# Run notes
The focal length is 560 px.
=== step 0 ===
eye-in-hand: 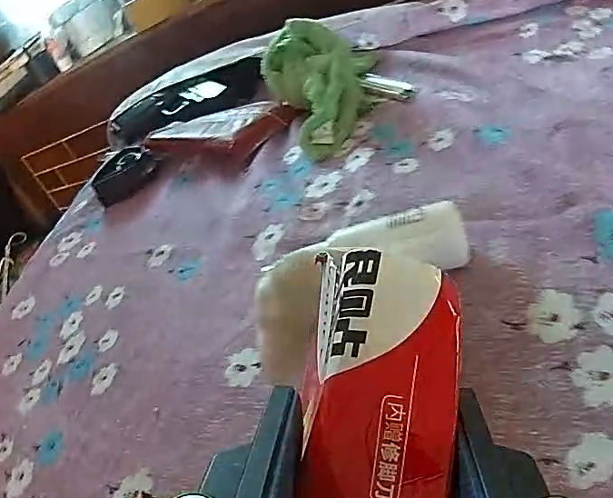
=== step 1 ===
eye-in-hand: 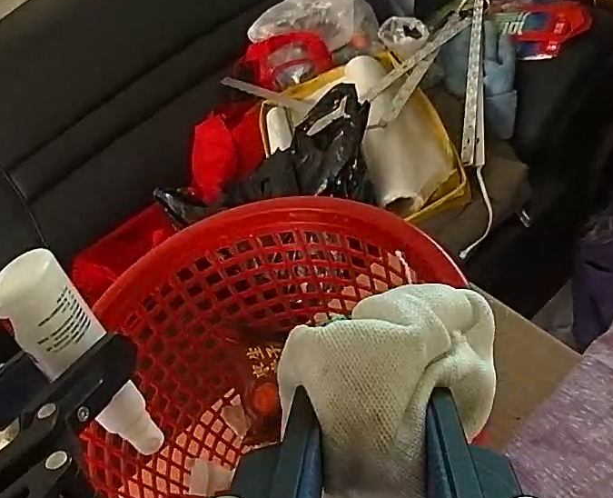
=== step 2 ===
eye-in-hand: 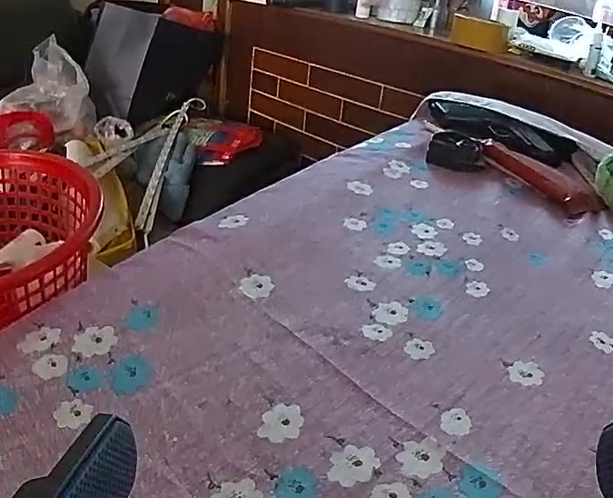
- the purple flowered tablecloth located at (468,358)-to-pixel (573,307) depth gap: 5.7 cm
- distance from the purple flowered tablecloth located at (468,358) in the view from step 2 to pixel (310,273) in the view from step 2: 12.5 cm
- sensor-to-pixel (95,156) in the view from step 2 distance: 98.8 cm
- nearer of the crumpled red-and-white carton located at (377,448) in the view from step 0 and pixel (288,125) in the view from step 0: the crumpled red-and-white carton located at (377,448) in the view from step 0
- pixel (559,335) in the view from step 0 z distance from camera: 19.4 cm
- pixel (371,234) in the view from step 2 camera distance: 45.1 cm
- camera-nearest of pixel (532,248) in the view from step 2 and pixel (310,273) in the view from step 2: pixel (310,273) in the view from step 2
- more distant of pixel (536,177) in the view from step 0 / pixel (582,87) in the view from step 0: pixel (582,87) in the view from step 0
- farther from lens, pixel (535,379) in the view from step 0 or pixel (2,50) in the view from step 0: pixel (2,50) in the view from step 0
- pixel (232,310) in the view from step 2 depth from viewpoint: 34.6 cm
